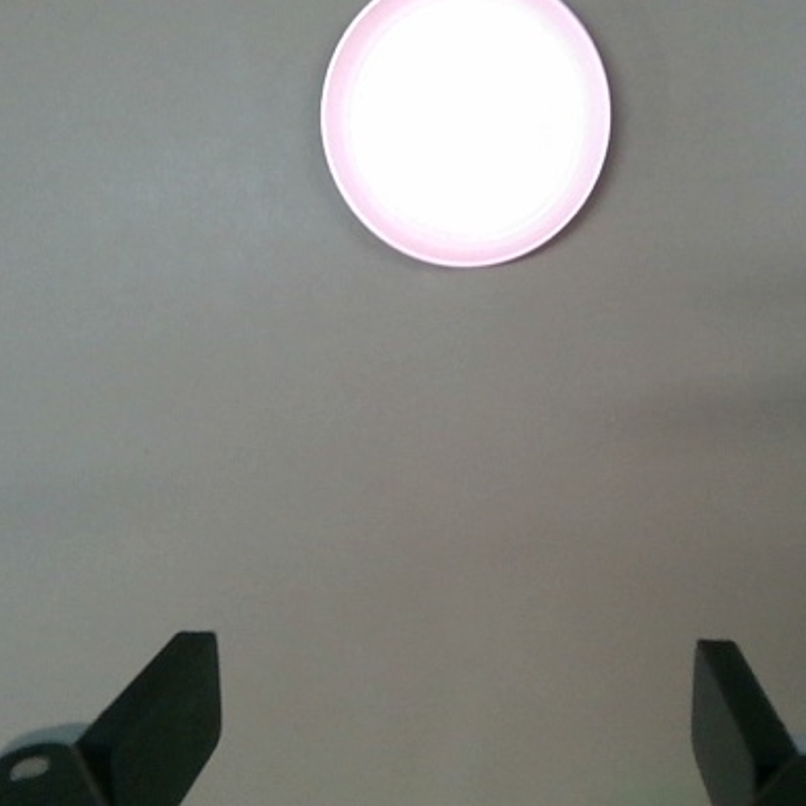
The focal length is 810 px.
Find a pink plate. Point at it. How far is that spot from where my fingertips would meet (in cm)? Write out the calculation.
Where the fingertips would meet: at (457, 687), depth ≈ 16.4 cm
Pink plate: at (467, 86), depth ≈ 56.0 cm
Forward = object depth − fingertip depth = 56.0 − 16.4 = 39.6 cm
Right of the fingertips ≈ -1.8 cm
Down from the fingertips ≈ -26.7 cm
Distance = √(forward² + right² + down²) = √(39.6² + (-1.8)² + (-26.7)²) = 47.8 cm
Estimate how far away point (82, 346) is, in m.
0.62
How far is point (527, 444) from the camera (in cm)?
61.5
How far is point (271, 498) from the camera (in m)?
0.64
